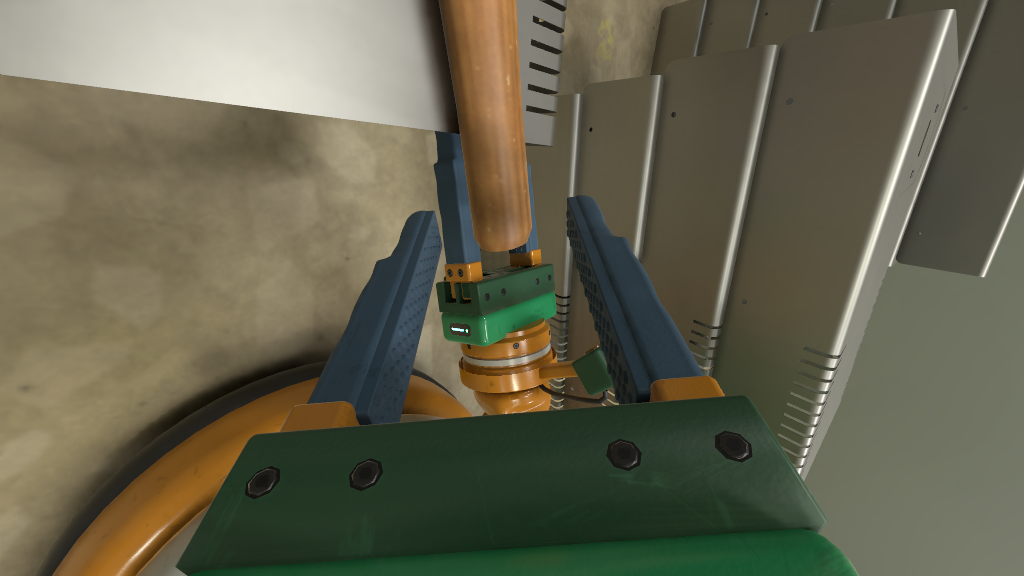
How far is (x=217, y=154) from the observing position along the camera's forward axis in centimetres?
33.0

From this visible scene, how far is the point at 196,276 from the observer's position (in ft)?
1.12

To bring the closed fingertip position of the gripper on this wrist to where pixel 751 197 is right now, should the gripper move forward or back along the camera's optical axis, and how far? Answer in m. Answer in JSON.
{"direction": "forward", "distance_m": 0.135}

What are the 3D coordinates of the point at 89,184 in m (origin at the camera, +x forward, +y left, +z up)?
(0.285, 0.301, 0.074)

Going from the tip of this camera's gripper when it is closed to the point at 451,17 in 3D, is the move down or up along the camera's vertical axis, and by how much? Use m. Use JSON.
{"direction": "up", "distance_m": 0.073}

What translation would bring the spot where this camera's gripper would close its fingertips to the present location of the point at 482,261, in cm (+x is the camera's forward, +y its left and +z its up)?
(38.4, 3.7, 0.9)

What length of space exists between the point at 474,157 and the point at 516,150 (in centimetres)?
1.9

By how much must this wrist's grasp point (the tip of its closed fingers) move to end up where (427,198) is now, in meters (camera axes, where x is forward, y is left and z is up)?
(0.310, 0.097, 0.079)

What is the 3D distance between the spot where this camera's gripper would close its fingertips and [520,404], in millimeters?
143

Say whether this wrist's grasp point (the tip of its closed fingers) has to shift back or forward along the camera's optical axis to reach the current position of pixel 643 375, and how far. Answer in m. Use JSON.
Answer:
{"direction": "back", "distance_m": 0.085}

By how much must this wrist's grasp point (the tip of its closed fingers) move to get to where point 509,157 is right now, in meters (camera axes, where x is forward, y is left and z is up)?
(0.006, -0.003, 0.029)

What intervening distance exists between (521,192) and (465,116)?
0.04 meters

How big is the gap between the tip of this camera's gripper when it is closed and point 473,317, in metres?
0.09

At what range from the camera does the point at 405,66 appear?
156 mm

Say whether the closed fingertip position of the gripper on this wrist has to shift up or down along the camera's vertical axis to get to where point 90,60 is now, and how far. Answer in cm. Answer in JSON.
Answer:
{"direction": "up", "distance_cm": 3.0}

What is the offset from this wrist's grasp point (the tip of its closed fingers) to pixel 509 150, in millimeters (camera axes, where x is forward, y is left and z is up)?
(5, -3, 31)

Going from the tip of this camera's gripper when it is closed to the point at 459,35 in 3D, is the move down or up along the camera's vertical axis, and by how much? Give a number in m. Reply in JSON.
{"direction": "up", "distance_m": 0.067}

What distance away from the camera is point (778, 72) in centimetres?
27.1

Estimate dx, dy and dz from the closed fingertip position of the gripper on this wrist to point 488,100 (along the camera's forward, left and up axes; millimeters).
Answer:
(-7, 5, 47)

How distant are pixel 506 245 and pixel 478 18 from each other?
0.09 metres
